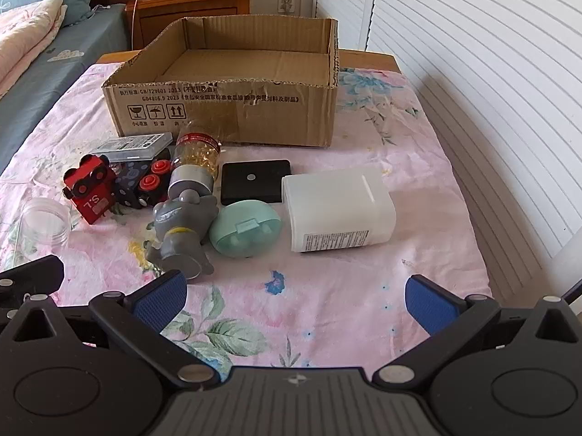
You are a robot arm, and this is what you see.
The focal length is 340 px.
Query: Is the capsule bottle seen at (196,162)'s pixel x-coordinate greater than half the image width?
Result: No
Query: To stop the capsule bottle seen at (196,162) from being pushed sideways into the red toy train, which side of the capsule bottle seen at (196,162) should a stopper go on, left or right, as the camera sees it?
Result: Left
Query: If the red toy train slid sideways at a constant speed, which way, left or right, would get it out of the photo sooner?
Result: Left
